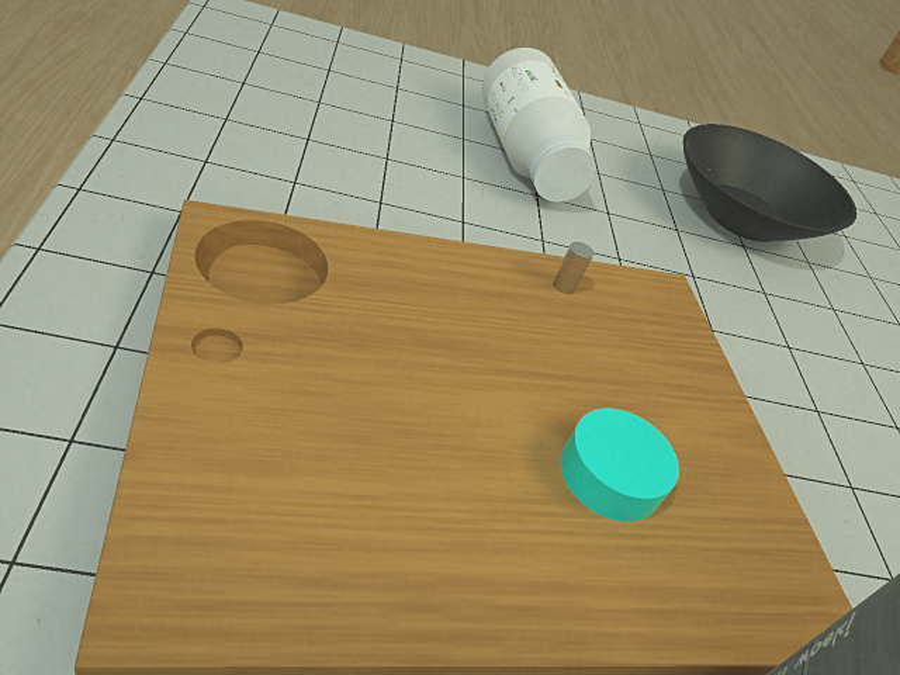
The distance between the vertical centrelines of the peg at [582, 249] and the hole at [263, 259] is 0.119 meters.
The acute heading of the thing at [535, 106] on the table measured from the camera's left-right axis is 79°.
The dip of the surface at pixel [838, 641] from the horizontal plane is 90°.
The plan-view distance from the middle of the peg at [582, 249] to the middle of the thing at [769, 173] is 0.169 meters.
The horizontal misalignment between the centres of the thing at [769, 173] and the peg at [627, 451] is 0.239 meters.
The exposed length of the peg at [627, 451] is 0.013 meters.
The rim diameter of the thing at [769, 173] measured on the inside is 0.094 meters.
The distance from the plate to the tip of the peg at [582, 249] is 0.019 meters.
